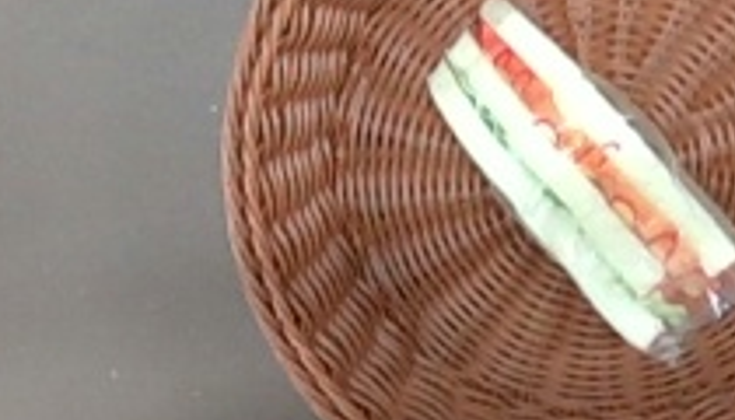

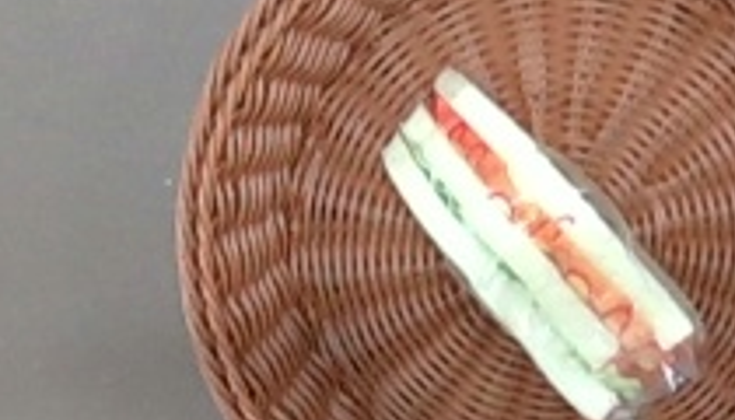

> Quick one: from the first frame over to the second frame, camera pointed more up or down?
up
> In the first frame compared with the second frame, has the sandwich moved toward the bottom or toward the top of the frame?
toward the top
